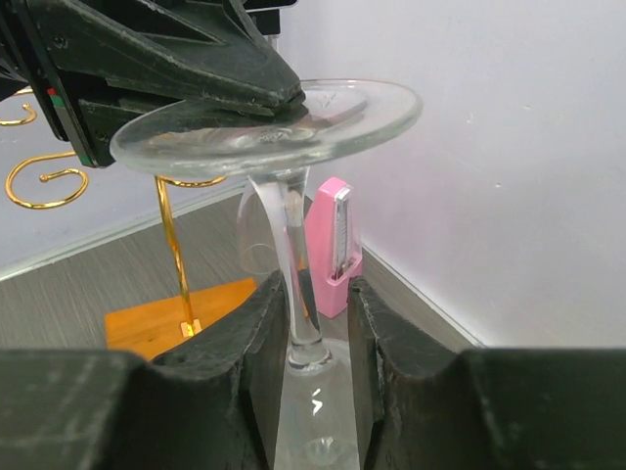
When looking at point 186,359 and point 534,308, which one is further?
point 534,308

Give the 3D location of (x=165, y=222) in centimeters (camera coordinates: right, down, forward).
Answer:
(-14.5, -1.2, 42.2)

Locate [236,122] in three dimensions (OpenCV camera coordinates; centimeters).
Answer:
(-2.1, -3.0, 11.5)

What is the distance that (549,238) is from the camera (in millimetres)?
495

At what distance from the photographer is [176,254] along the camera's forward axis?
18.76 inches

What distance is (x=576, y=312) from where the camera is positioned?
1.648ft

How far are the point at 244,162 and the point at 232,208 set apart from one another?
730 mm

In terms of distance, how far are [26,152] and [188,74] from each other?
2.142 ft

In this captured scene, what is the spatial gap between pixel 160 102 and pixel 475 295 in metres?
0.58

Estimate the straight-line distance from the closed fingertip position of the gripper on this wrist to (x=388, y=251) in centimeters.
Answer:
59.7

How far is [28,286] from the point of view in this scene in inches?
24.94

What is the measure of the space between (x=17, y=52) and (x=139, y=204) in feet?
2.24

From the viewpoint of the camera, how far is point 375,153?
26.54 inches

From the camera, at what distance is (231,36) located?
0.437ft

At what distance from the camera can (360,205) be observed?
0.75m

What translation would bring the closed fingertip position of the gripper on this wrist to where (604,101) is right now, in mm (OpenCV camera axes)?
(283, -147, 251)

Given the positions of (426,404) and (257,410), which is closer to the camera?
(426,404)

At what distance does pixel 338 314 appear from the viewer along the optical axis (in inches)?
25.29

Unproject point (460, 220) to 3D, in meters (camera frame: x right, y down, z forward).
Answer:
(0.208, -0.020, 0.589)

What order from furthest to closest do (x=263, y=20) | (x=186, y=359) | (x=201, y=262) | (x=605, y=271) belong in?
1. (x=201, y=262)
2. (x=605, y=271)
3. (x=263, y=20)
4. (x=186, y=359)

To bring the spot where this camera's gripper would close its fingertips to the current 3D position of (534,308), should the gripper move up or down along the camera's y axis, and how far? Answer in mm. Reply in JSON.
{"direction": "down", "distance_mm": 80}

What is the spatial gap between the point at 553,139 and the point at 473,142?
0.10 meters

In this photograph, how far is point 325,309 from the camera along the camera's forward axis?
63.3 centimetres

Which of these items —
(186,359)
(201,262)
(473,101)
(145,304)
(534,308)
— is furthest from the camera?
(201,262)

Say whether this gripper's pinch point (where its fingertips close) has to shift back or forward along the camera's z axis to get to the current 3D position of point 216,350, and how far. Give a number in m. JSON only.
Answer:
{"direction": "back", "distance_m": 0.068}

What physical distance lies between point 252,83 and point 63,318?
1.999 feet

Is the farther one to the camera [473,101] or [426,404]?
[473,101]
